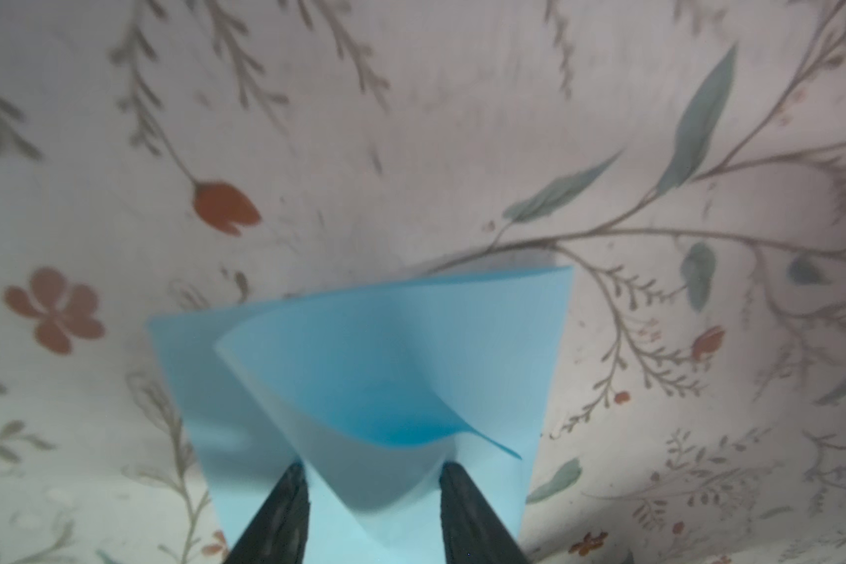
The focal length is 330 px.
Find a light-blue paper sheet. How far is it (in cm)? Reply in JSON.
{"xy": [378, 382], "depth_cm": 8.6}
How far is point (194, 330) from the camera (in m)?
0.07
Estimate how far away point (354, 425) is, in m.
0.09
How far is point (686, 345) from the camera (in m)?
0.10
